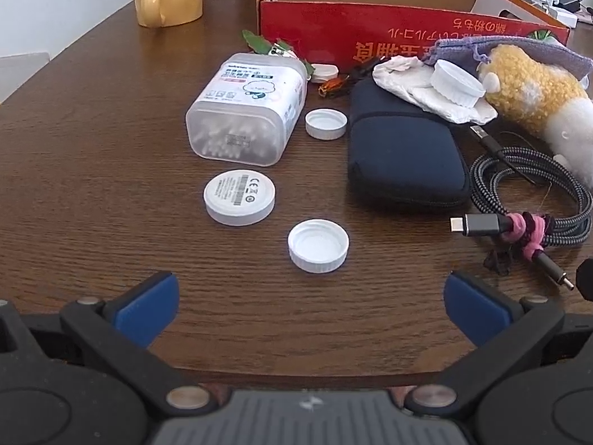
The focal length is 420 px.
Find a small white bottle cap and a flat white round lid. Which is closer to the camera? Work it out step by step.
Small white bottle cap: pixel (318, 246), depth ≈ 20.4 cm
Flat white round lid: pixel (239, 190), depth ≈ 23.5 cm
Comparison: 20.4 < 23.5
Closer: small white bottle cap
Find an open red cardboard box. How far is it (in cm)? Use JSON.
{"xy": [405, 32], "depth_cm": 36.6}
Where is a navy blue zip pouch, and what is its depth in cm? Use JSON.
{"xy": [405, 156], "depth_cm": 24.1}
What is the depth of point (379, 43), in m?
0.371
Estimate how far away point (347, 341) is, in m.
0.171
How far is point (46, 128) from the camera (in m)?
0.304
